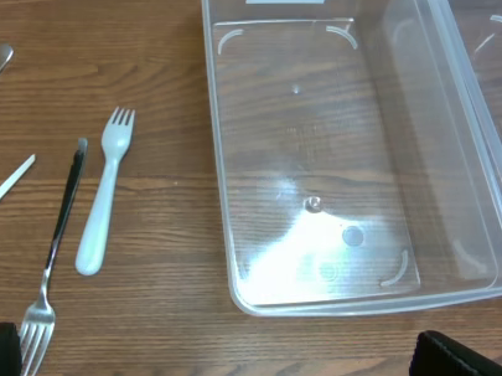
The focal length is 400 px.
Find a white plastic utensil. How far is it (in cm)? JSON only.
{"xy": [115, 139], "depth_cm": 36.2}
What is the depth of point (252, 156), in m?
0.372
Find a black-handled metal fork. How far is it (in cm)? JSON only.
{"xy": [39, 317], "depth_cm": 31.5}
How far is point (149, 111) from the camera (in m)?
0.383
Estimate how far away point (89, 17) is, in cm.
41.8
